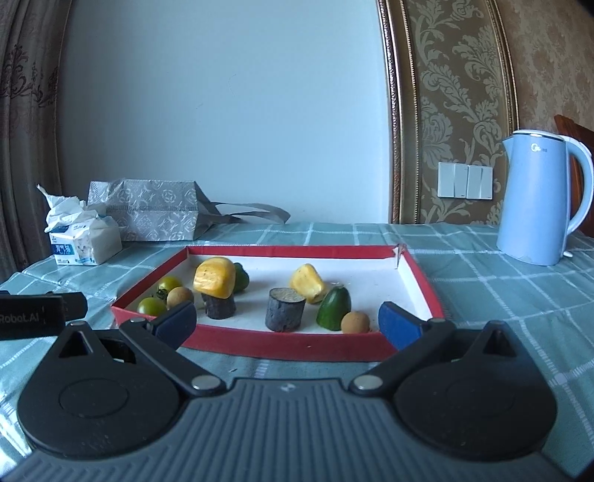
The distance from the surface at column 230, row 369 to the surface at column 401, row 105 is 64.6cm.
The real-world distance between the surface at column 246, row 165 and the surface at column 462, row 49 is approximately 71.4cm.
The camera sees the surface at column 230, row 369 at a depth of 20.6cm.
In this image, the depth of the surface at column 462, row 49 is roughly 50.0cm.
Seen from the camera, the surface at column 289, row 248 lies at a depth of 38.5cm.
Measured in 3D, the distance from the surface at column 399, row 423 to the surface at column 289, row 248 is 34.5cm.
Looking at the surface at column 399, row 423 and the surface at column 246, row 165, the camera sits closer to the surface at column 399, row 423.
